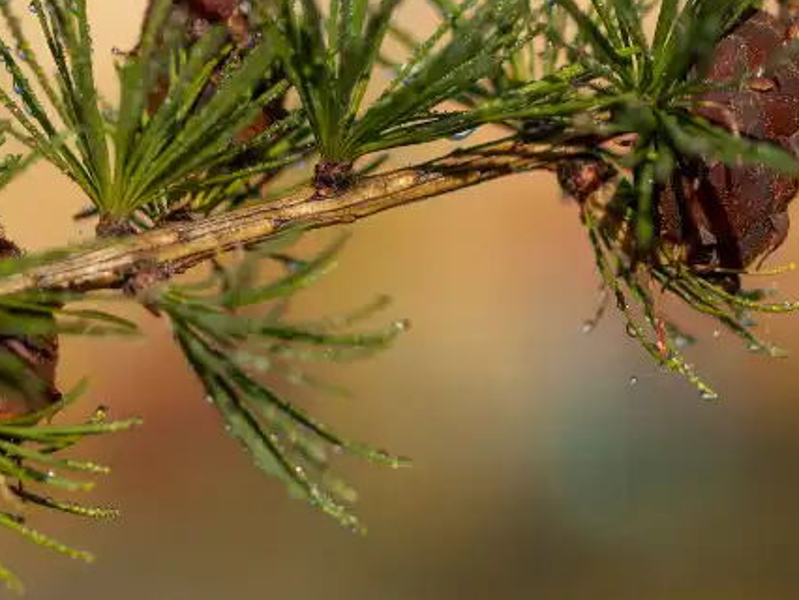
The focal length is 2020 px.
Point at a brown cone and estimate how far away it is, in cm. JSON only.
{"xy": [758, 113], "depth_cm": 21.8}
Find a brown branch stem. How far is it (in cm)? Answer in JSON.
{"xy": [282, 220], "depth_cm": 22.1}
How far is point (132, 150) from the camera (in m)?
0.22
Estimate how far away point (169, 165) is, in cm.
22.1
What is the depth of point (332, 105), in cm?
21.7
